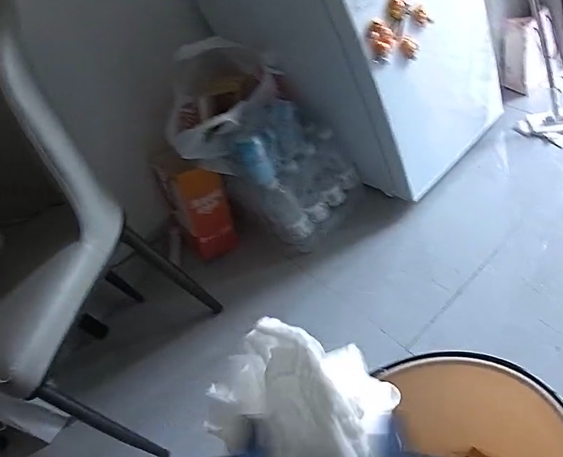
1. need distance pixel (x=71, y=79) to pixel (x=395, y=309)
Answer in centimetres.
Around 95.3cm.
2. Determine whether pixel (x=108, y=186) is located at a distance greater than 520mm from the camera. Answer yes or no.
Yes
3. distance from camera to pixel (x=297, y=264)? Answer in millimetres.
1051mm.
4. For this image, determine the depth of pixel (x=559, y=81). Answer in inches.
45.4in or so.
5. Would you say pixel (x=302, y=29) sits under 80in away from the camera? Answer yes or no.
Yes
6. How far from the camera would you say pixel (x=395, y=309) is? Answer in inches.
It's 33.8in away.
